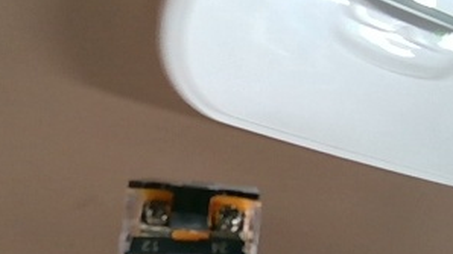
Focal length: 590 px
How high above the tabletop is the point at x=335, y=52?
about 15 centimeters
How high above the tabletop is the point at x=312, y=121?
about 15 centimeters
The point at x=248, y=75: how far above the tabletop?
about 15 centimeters
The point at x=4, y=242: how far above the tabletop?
about 0 centimeters
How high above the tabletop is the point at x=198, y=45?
about 15 centimeters
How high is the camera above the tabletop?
about 53 centimeters
